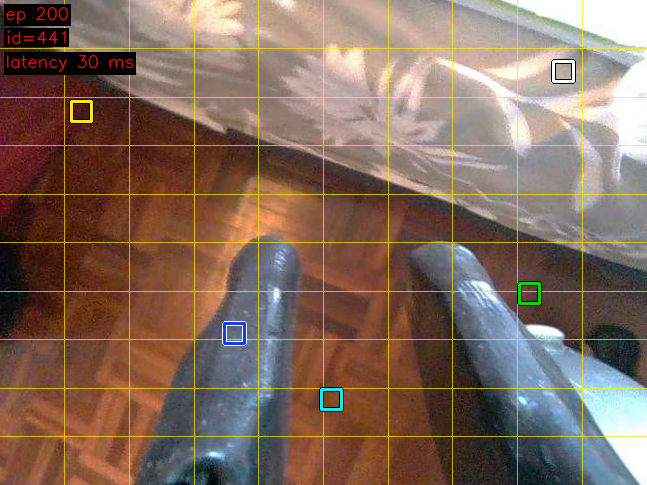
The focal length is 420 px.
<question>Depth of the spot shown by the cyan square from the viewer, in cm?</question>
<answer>I'd say 68.7 centimeters.</answer>
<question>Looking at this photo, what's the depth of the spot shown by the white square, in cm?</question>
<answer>Close to 23.9 centimeters.</answer>
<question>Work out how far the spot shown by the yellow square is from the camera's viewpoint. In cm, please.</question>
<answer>76.7 centimeters or so.</answer>
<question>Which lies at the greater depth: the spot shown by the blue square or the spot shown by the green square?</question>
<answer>I think the spot shown by the green square.</answer>
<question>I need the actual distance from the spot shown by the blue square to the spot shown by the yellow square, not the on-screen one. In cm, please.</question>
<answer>About 86.8 centimeters, straight-line.</answer>
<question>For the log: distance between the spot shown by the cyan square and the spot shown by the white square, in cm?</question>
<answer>About 58.8 centimeters, straight-line.</answer>
